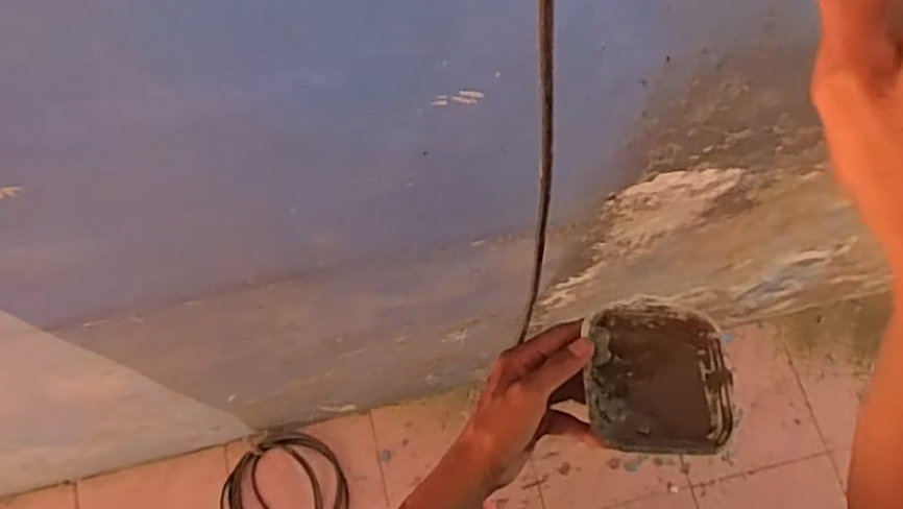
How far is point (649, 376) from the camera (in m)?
0.54
